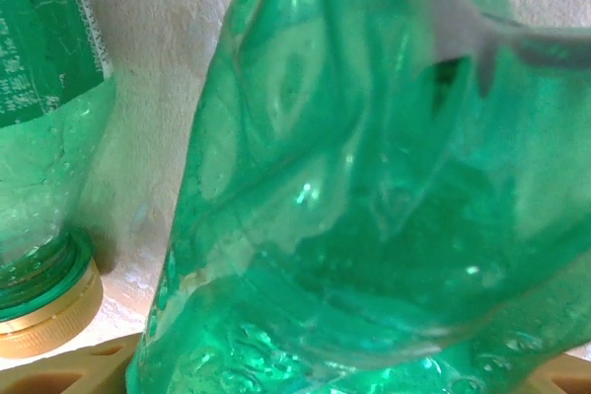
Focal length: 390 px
> If this photo were flipped top-to-bottom, would the crumpled green bottle seen at [375, 223] appear to the right or left of the gold cap seen at [38, 312]?
a. right
b. left
a
> For someone facing the lens head-on, which arm, right or left, would have to reach across their body to touch the gold cap seen at [38, 312]?
a. left
b. right
a
